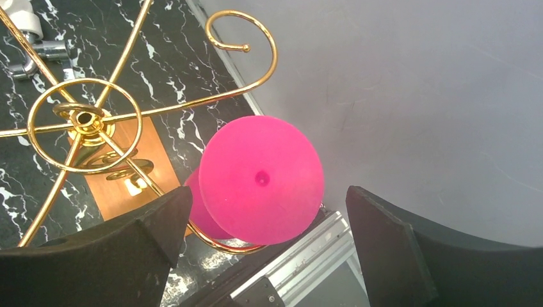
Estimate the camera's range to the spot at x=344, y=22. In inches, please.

11.4 inches

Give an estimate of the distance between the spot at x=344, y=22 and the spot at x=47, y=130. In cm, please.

27.4 centimeters

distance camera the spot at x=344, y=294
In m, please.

0.538 meters

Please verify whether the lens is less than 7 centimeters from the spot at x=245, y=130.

no

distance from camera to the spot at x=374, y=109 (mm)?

320 millimeters

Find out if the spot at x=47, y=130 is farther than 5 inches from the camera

yes

